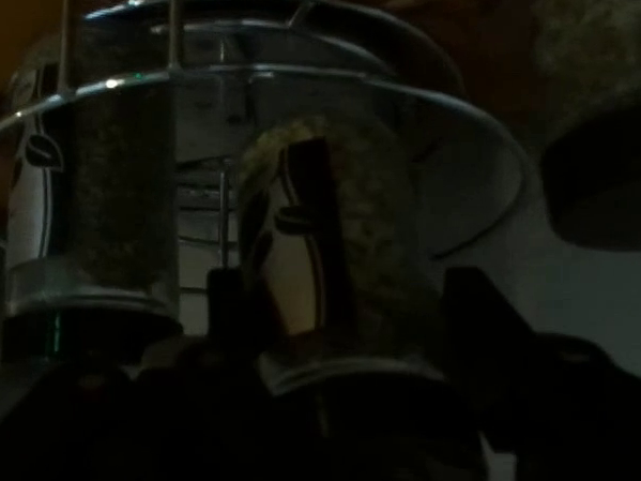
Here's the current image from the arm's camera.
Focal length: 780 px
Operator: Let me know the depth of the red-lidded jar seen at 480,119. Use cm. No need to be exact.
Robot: There isn't a red-lidded jar in this view.
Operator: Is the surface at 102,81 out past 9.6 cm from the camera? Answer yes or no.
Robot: Yes.
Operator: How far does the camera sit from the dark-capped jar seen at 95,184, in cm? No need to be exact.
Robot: 18 cm.
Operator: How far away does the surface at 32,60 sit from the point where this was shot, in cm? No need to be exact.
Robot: 20 cm.
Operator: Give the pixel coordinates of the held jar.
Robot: 337,249
